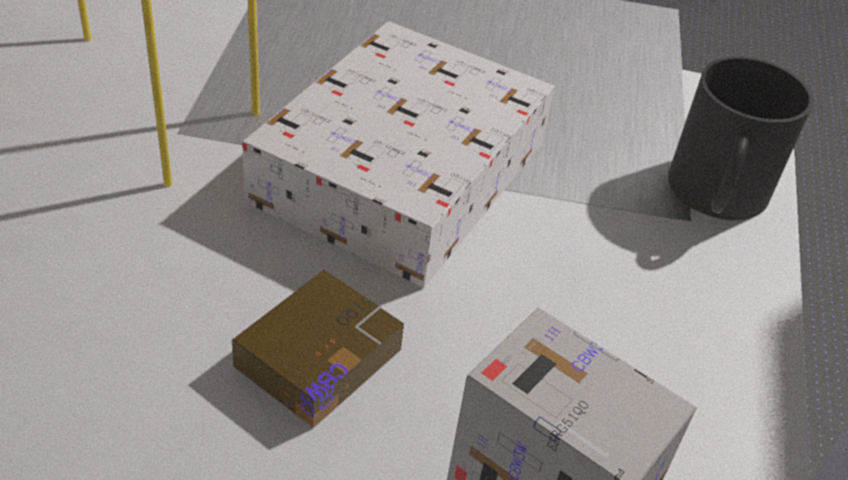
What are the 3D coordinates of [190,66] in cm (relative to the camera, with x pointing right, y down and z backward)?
(-21.4, -15.9, -90.2)

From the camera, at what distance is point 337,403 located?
2.100 feet

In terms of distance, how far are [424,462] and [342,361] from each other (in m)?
0.083

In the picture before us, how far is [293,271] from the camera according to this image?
728mm

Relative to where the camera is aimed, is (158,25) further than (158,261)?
Yes

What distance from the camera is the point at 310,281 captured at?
0.682 metres

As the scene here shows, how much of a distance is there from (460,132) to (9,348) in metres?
0.359

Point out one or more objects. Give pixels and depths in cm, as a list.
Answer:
- mug (738,137): 74.9 cm

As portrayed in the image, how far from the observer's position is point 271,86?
2.919 feet

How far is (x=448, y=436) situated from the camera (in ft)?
2.083

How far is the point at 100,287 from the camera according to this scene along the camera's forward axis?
2.296 feet

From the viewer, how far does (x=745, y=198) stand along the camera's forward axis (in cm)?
79.7

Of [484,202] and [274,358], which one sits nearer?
[274,358]

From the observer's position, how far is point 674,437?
465mm

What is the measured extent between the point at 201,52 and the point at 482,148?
0.321 meters

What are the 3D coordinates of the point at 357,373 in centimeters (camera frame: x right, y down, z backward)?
(-4.3, 8.7, -64.2)

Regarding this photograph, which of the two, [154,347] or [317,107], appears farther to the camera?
[317,107]

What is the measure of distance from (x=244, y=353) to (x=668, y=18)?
2.067ft
